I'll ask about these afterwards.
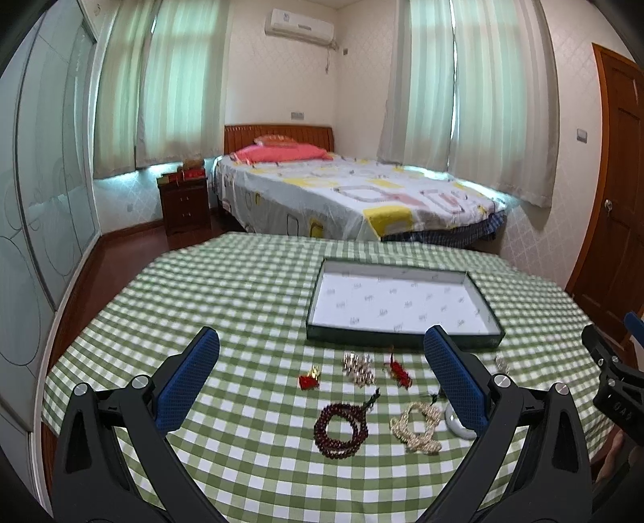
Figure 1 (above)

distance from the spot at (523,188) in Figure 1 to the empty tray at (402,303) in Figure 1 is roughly 160.7 cm
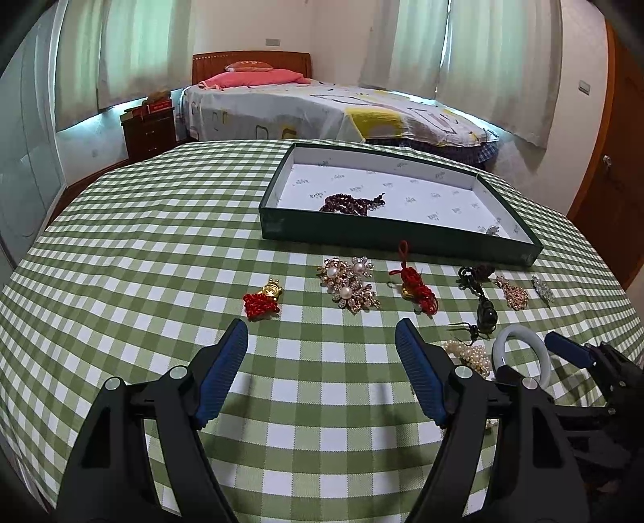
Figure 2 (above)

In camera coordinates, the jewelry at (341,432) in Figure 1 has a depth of 23.0 cm.
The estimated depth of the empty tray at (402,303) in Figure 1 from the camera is 45.0 cm.
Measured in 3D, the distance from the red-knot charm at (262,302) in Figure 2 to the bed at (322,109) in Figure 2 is 59.7 cm.
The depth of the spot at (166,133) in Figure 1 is 178.5 cm.
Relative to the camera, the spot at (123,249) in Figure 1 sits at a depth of 168.8 cm.
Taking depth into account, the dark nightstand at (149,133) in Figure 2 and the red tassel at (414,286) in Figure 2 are 219.7 cm apart.
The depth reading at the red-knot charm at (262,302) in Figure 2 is 16.8 cm.
